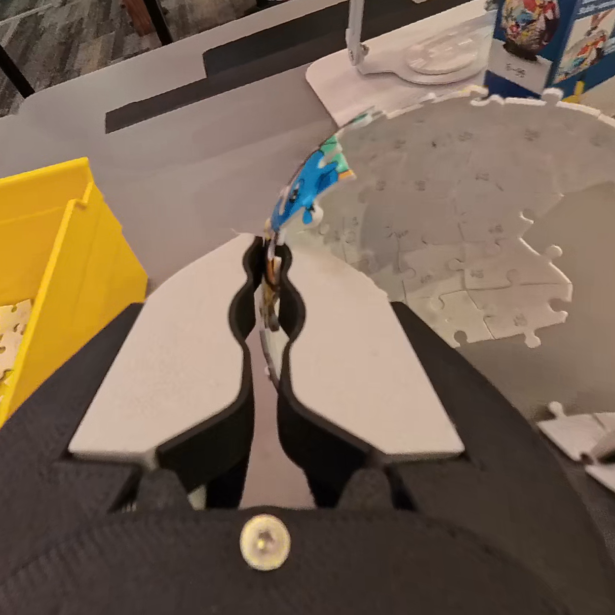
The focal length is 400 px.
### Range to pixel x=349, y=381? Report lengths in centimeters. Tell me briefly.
7.8 centimetres.

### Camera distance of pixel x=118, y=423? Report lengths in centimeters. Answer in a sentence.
The camera is 6.7 centimetres from pixel x=118, y=423.

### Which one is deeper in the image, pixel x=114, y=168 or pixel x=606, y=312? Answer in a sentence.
Pixel x=114, y=168 is farther.

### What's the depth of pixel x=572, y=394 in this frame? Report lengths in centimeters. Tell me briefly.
21.0 centimetres, roughly.

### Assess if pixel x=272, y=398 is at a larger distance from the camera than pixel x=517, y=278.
Yes.

